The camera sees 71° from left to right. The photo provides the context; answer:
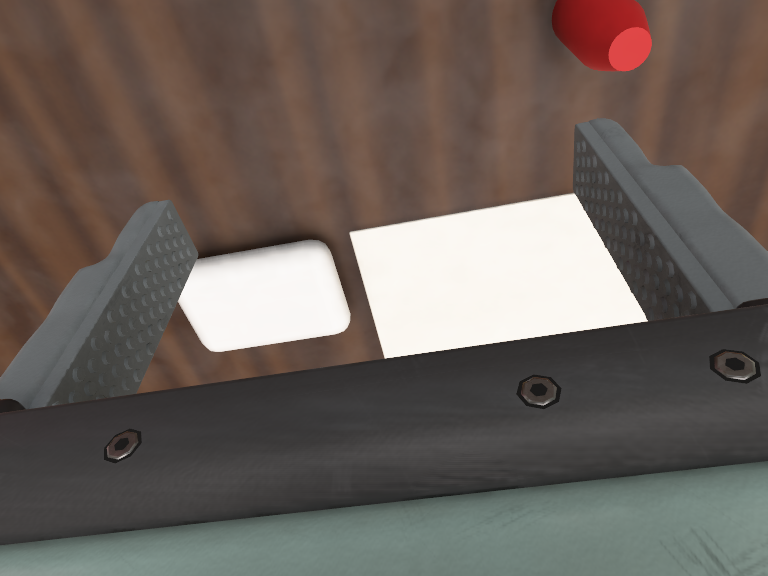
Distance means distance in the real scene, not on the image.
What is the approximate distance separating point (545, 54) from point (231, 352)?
35.2 centimetres

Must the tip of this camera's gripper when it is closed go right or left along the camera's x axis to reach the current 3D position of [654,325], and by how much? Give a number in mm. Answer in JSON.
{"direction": "right", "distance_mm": 36}

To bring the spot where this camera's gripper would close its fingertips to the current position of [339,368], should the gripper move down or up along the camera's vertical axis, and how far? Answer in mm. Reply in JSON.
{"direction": "down", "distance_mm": 37}

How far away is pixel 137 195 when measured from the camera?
0.386m

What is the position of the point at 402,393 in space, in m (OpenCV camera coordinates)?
(0.002, 0.013, 0.063)

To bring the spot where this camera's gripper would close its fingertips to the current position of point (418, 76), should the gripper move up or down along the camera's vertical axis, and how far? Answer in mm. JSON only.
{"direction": "up", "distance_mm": 107}

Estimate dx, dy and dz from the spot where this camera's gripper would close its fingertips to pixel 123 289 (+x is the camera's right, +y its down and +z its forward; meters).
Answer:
(-0.056, 0.027, -0.029)

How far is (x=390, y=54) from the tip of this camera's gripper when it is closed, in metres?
0.212

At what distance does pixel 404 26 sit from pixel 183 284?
0.782 ft

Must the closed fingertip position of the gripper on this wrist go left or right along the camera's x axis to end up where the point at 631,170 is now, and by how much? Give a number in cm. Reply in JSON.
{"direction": "right", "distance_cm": 5.6}

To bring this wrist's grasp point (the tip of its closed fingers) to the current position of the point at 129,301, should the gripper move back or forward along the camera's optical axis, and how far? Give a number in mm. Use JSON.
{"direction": "back", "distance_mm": 27}

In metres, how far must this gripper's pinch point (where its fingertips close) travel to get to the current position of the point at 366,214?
0.250

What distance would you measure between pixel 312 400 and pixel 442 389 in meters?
0.016

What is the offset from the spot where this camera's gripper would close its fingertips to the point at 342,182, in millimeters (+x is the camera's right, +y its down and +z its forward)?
(-26, -49, 231)

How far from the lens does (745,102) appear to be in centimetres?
34.9

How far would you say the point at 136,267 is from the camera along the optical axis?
128mm

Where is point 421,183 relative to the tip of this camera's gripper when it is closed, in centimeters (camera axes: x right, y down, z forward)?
(3.1, -4.9, 23.2)

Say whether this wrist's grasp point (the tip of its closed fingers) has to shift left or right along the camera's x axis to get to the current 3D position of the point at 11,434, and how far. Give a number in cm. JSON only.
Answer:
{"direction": "left", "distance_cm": 4.6}

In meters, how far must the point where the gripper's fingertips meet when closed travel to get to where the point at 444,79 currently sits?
0.218

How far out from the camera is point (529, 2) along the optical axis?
310 millimetres
